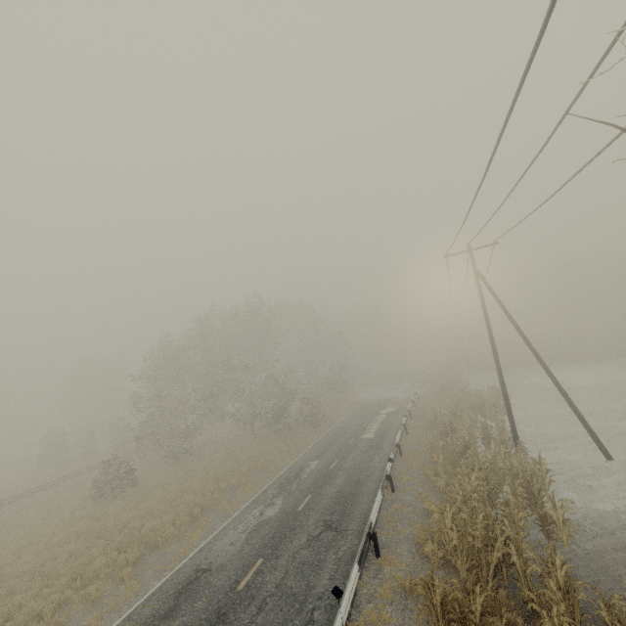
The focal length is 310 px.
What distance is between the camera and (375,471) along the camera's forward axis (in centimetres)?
1831

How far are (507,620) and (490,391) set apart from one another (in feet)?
93.6

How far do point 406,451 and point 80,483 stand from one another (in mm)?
28279

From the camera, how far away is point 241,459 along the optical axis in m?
26.3

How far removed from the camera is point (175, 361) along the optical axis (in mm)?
28891

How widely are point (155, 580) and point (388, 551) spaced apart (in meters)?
9.11

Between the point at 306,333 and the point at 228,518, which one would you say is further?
the point at 306,333

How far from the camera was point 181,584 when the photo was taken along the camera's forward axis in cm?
1132

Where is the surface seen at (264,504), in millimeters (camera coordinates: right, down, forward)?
(-2579, 10185, 16672)

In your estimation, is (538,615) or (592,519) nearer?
(538,615)

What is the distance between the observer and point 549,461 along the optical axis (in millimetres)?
16844

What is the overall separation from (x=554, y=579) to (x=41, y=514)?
29406 mm

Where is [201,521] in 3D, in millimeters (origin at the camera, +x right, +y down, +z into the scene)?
(-5837, 10883, 16312)

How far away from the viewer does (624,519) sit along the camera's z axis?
36.7 ft

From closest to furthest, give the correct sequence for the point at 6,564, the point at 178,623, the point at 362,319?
the point at 178,623 < the point at 6,564 < the point at 362,319

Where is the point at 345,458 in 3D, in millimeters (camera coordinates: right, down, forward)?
(2238, 9919, 21375)

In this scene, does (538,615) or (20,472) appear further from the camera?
(20,472)

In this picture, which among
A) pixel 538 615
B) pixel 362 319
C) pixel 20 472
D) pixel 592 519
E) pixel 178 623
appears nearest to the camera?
pixel 538 615
